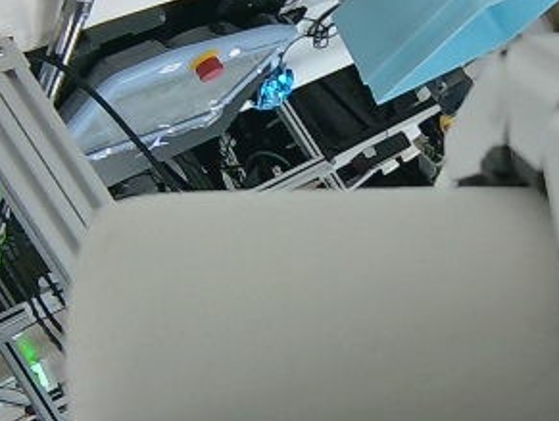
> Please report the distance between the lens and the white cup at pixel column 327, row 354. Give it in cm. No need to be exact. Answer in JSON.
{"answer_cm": 10}
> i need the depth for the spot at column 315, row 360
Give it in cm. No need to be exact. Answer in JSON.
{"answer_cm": 10}
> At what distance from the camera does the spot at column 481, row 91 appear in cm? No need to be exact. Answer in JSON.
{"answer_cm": 13}
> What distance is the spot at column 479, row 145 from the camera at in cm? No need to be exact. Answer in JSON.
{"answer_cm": 13}
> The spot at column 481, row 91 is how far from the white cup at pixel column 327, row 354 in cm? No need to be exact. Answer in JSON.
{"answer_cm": 5}
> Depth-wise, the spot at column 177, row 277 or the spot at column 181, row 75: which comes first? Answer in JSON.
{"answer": "spot at column 177, row 277"}
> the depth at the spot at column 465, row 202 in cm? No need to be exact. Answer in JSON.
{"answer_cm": 11}
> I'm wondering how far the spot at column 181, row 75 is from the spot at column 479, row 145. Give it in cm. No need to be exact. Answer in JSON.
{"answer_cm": 83}
